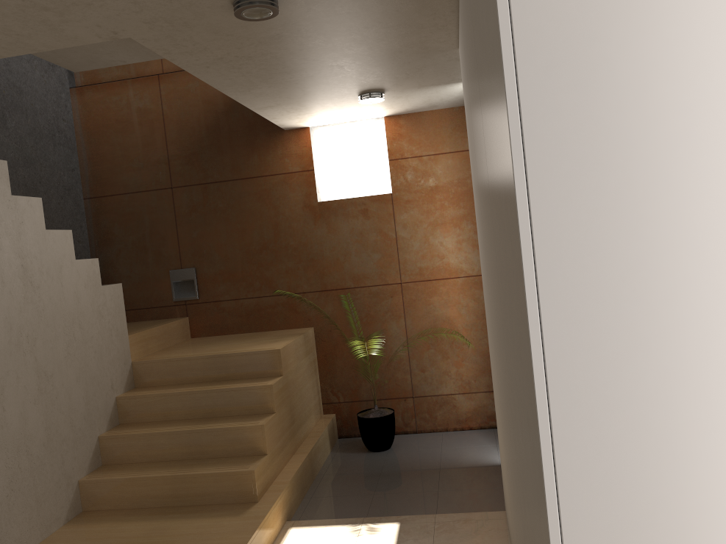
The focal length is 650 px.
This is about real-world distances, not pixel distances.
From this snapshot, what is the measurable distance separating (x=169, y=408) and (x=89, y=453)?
53cm

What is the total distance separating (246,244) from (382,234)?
1125 mm

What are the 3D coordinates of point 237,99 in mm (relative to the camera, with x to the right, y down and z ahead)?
(-779, -1068, 4039)

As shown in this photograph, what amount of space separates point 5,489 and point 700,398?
3.21m

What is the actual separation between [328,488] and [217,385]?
3.23 ft

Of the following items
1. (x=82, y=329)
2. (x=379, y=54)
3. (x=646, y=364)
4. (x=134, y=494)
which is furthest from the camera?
(x=82, y=329)

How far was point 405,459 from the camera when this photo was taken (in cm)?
463

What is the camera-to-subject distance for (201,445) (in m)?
3.88

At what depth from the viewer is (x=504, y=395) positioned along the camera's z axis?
90.3 inches

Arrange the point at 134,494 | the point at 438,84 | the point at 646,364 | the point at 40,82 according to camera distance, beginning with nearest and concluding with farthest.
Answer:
the point at 646,364
the point at 134,494
the point at 438,84
the point at 40,82

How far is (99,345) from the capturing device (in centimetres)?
409

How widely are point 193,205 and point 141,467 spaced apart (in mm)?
2286

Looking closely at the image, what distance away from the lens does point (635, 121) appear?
1071 millimetres

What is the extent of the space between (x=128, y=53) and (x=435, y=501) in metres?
3.21

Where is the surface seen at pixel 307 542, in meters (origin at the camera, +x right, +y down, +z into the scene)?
(-0.29, 1.42, 3.43)

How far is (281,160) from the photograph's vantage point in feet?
17.2

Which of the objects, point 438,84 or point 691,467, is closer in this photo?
point 691,467

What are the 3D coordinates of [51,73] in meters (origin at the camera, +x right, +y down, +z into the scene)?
(-2.50, -1.59, 5.23)

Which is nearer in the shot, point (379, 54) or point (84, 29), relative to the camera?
point (84, 29)

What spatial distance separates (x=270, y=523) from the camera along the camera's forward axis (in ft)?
11.3

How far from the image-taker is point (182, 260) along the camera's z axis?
17.7ft

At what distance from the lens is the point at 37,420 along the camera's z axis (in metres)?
3.45

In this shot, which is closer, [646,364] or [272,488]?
[646,364]
